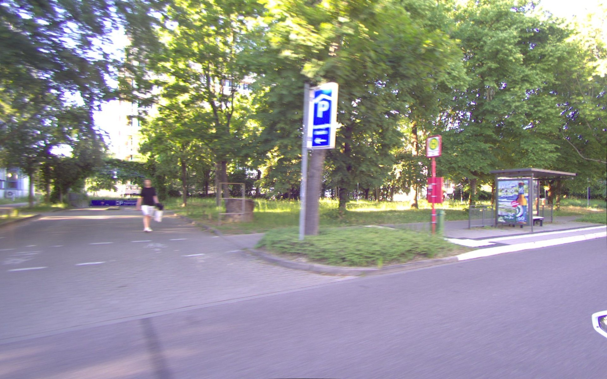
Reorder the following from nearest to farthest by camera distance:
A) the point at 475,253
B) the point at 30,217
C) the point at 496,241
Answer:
1. the point at 475,253
2. the point at 496,241
3. the point at 30,217

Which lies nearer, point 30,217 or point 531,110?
point 30,217

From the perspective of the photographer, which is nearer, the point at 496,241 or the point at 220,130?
the point at 496,241

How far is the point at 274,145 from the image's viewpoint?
538 inches

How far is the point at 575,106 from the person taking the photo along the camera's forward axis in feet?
55.3

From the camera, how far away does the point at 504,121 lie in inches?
674

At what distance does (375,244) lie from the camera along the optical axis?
6774 mm

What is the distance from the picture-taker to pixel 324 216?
14.5 metres

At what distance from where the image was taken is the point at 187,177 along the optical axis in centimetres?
3668

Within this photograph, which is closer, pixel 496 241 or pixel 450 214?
pixel 496 241

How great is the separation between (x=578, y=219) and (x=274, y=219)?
52.5ft

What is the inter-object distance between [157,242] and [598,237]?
1455cm

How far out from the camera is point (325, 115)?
21.3 feet

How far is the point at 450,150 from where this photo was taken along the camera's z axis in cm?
1837

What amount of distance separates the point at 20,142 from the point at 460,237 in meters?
25.1

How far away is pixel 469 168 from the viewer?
21.1 meters

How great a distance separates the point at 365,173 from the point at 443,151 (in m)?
6.02

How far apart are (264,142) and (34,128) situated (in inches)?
700

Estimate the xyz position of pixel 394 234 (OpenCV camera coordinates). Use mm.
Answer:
(2163, 1004, 7585)

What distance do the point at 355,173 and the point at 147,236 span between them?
9090 mm

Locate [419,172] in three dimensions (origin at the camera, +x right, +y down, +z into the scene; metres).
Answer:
(6.16, -0.99, 16.80)

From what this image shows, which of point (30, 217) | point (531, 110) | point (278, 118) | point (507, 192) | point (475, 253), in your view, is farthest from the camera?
point (531, 110)

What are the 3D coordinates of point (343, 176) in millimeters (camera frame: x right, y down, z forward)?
(1678, -676, 13940)
